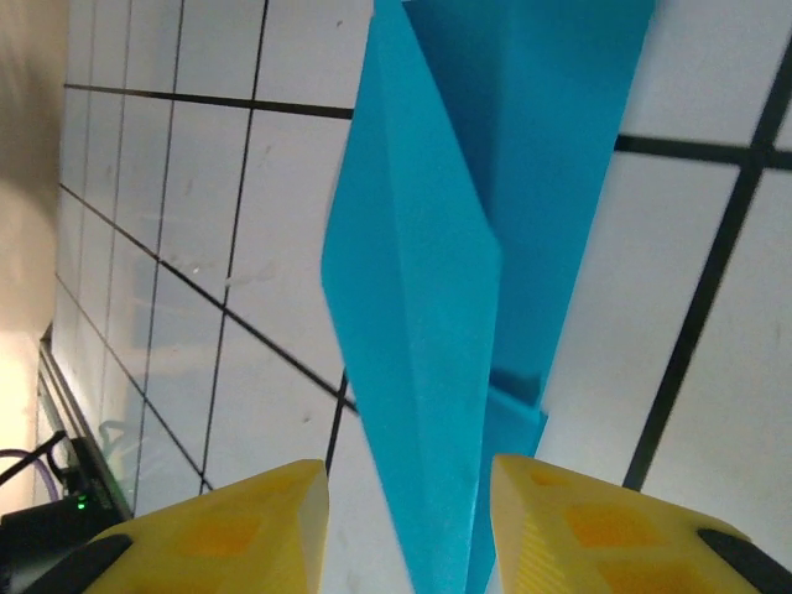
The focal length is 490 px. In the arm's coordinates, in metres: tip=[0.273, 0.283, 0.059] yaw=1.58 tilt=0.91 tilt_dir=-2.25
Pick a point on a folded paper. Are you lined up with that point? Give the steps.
Folded paper: pixel (484, 248)
Where the gripper would land if lowered vertically: (530, 442)
Offset right in the picture ≈ -0.004 m
Offset up in the picture ≈ 0.049 m
Picture right, in the arm's axes = (cos(yaw), sin(yaw)) = (cos(1.58), sin(1.58)) = (-0.009, 1.000)
Picture up, in the arm's axes = (-sin(yaw), cos(yaw)) = (-1.000, -0.009)
Move = offset right * picture right + offset up * picture up = -0.004 * (-0.009, 1.000) + 0.049 * (-1.000, -0.009) = (-0.049, -0.004) m
Target = tip + move = (0.273, 0.283) + (-0.049, -0.004) = (0.224, 0.279) m
Length of the move = sqrt((-0.049)^2 + (-0.004)^2) = 0.049 m
Lined up (within 0.02 m)? 0.049 >= 0.02, so no
